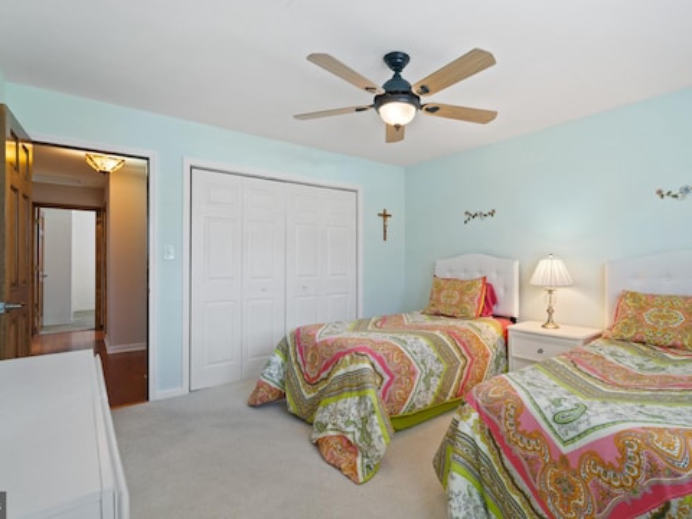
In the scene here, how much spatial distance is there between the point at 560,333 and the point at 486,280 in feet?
3.41

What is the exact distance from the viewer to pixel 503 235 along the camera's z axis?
3.91m

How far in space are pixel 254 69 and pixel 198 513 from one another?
2522 mm

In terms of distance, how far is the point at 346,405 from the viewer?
8.13 ft

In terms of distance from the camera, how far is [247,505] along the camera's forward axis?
2037 millimetres

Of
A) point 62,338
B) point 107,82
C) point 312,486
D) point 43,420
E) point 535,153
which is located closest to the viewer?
point 43,420

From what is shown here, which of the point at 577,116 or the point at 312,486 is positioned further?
the point at 577,116

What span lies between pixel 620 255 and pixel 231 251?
134 inches

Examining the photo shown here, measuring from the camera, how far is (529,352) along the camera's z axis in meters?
3.12

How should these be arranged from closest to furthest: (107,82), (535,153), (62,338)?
(107,82) < (535,153) < (62,338)

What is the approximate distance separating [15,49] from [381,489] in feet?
10.7

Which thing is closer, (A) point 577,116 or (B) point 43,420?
(B) point 43,420

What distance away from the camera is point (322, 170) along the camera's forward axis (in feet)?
14.6

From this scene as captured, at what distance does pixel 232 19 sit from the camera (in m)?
2.12

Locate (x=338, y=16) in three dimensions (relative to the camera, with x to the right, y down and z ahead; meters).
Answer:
(-0.03, -1.21, 2.01)

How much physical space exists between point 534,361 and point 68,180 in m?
6.76

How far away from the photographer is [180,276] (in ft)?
12.1

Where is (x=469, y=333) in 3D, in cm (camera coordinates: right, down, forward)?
(101, 60, 317)

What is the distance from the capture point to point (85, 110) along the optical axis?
3274 millimetres

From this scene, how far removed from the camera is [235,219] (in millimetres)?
3981

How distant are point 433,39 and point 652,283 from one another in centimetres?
233

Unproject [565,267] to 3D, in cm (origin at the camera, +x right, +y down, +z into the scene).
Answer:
(193, 7, 335)

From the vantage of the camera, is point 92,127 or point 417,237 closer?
point 92,127
